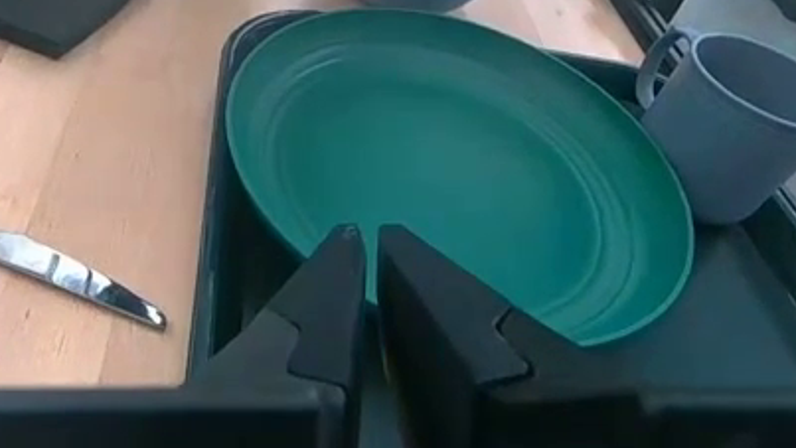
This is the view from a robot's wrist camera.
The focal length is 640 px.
Camera distance of the green plate at (411, 123)? Answer in a sentence.
Answer:
The depth is 39.9 centimeters.
Jaw opening for the grey mug at (745, 109)? Tell me briefly.
Answer:
11.6 centimeters, roughly.
So how far away from us is the grey mug at (745, 109) in this picture? Tell me briefly.
Answer:
Roughly 33.2 centimeters.
